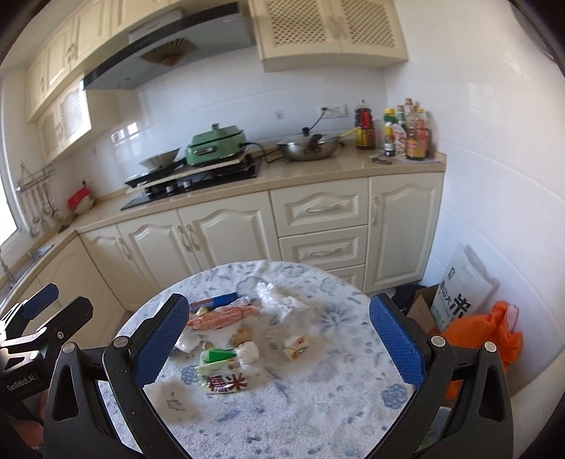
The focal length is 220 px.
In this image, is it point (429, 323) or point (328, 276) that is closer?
point (328, 276)

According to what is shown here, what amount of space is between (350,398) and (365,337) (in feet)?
0.35

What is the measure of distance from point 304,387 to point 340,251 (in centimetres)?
77.7

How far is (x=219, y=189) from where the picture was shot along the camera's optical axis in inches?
32.51

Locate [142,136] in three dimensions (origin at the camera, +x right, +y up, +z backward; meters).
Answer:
(-0.936, 0.665, -1.203)

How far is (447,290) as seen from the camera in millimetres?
684

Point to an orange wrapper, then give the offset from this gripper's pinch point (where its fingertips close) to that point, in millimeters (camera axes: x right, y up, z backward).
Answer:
(223,315), offset (-83, -92, -183)

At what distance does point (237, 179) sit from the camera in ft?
2.95

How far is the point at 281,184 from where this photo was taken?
2.658ft

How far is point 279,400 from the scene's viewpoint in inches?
9.23

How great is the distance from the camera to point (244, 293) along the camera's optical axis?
436mm

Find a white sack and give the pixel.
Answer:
[463,290]

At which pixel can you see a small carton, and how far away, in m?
(297, 347), 0.295 m

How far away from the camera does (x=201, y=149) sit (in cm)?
81.6

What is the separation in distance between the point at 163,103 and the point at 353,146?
1238mm

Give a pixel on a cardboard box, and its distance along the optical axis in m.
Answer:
(422, 307), 0.828 m

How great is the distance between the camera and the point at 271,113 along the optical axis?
1.17 meters

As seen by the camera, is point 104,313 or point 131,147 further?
point 131,147

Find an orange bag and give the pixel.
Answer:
[484, 335]

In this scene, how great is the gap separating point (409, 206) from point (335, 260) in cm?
43.3

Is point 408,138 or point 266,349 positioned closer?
point 266,349

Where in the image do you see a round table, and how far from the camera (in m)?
(318, 399), 0.226 m

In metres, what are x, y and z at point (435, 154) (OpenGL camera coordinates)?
(0.749, 0.365, -0.784)
